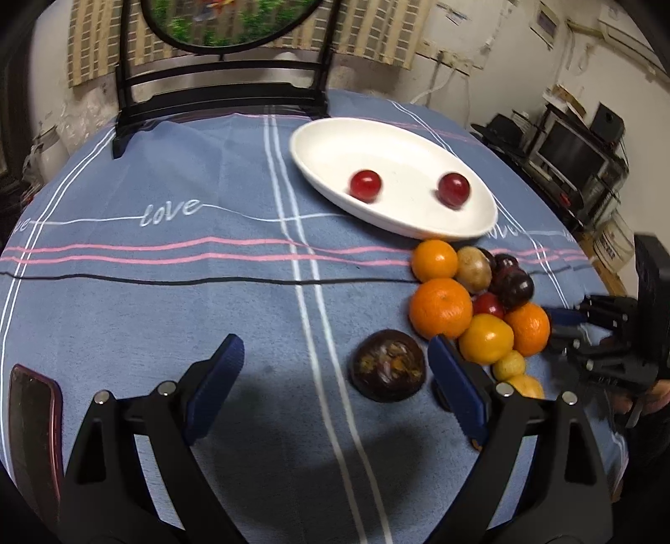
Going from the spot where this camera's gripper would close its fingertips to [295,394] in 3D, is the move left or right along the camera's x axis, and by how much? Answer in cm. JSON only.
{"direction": "left", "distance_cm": 2.2}

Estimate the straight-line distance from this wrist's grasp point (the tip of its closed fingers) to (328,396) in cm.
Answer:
4.0

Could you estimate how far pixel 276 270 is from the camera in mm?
179

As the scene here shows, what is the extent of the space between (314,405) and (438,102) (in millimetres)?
1342

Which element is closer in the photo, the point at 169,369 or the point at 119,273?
the point at 169,369

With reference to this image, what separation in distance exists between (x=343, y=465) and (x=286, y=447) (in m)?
0.032

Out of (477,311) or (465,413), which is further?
(477,311)

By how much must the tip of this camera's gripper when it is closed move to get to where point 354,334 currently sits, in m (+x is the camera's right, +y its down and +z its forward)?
(0.013, 0.010, 0.033)

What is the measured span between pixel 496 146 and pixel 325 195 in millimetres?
1188

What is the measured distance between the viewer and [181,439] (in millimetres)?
47

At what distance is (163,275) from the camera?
6.15 inches

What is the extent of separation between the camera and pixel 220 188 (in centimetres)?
22.7

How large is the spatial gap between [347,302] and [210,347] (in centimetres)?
9.6

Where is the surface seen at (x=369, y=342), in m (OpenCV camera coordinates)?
(0.020, 0.043, 0.139)

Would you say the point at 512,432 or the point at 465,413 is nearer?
the point at 512,432

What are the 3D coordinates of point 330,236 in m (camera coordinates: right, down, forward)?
(-0.004, -0.024, 0.213)

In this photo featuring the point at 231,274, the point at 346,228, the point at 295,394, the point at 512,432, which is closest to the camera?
the point at 512,432

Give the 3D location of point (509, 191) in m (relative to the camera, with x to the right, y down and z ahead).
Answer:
(0.305, -0.128, 0.360)

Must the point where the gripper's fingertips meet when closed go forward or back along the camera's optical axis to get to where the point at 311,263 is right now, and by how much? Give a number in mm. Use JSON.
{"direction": "forward", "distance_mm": 56}

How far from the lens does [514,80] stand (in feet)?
2.904

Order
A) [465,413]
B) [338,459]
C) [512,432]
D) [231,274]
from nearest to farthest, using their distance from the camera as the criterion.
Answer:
1. [512,432]
2. [465,413]
3. [338,459]
4. [231,274]

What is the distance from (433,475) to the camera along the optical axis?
0.344 feet

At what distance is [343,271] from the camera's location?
18.7cm

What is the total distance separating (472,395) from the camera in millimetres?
68

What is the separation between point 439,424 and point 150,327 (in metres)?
0.194

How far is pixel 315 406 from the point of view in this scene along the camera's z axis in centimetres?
12.8
